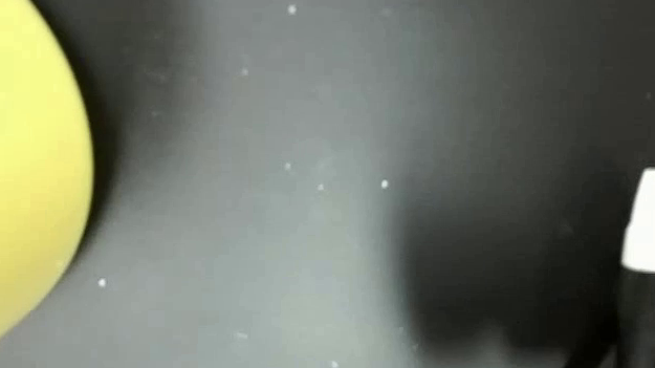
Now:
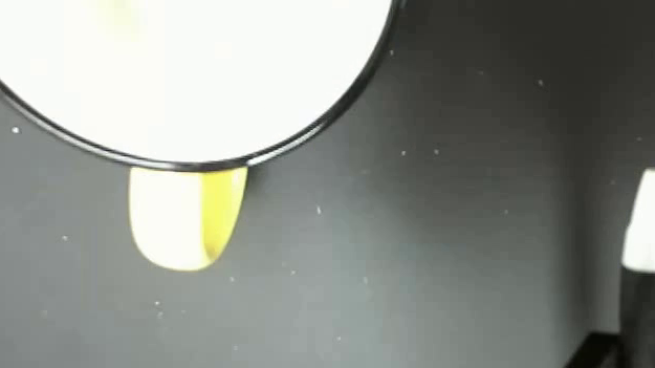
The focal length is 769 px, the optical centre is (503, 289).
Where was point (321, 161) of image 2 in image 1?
out of view
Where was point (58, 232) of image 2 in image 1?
out of view
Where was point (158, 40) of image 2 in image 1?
out of view
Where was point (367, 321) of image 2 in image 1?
out of view
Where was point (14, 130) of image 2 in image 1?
out of view
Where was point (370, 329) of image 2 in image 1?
out of view
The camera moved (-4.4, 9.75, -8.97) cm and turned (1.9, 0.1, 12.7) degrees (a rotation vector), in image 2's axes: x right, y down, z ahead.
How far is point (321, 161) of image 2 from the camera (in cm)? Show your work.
Match in image 1: out of view, so can't triangulate
Depth by eye ≈ 25.4 cm
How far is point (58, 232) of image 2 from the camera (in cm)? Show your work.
Match in image 1: out of view, so can't triangulate
Depth by eye ≈ 25.2 cm
